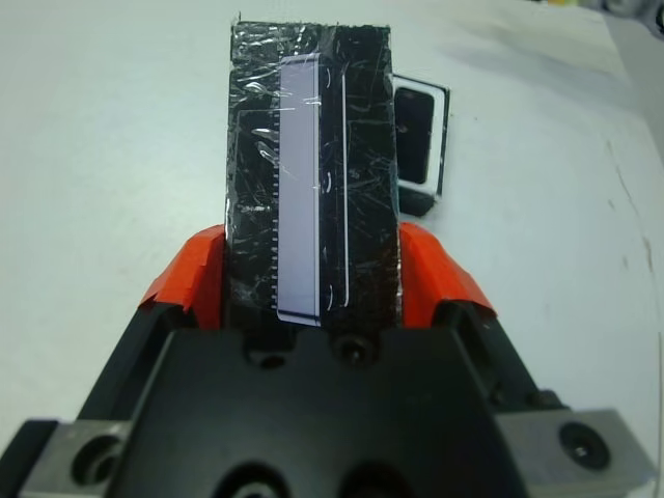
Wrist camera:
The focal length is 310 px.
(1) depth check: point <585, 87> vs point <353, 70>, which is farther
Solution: Point <585, 87>
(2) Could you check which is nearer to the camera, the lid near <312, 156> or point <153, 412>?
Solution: Point <153, 412>
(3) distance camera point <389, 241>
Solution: 11.0 cm
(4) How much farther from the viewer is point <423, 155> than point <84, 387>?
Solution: 5.3 cm
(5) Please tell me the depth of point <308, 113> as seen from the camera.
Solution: 11.8 cm
